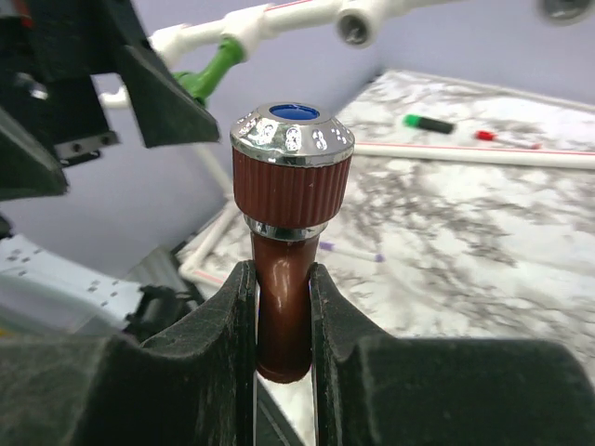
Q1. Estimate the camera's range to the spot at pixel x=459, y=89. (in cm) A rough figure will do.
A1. Around 79 cm.

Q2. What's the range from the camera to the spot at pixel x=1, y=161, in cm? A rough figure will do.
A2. Around 15 cm.

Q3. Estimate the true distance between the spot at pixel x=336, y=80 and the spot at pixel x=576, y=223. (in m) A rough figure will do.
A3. Around 0.64 m.

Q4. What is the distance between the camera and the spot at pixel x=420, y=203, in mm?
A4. Around 642 mm.

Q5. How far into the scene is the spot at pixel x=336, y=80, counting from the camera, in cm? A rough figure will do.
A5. Around 94 cm.

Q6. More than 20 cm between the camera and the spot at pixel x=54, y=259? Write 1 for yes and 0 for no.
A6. 1

